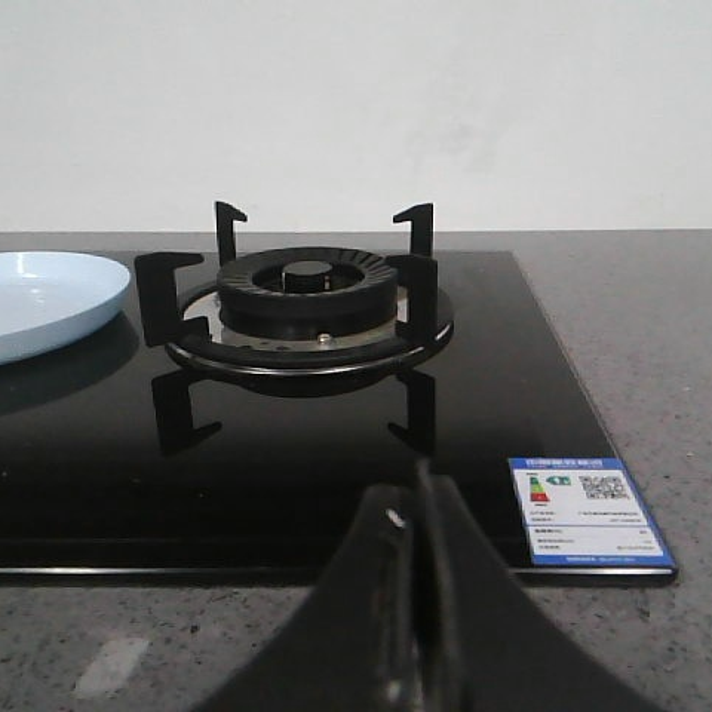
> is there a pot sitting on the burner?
no, the burner has nothing on it.
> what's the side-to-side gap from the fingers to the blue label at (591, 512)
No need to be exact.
Right by 66 millimetres.
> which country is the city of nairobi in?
nairobi is in kenya.
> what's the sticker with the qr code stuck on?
the black stove top
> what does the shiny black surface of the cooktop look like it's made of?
glass
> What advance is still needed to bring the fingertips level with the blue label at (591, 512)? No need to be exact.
129 millimetres.
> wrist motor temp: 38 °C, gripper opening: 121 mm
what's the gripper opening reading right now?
121 mm
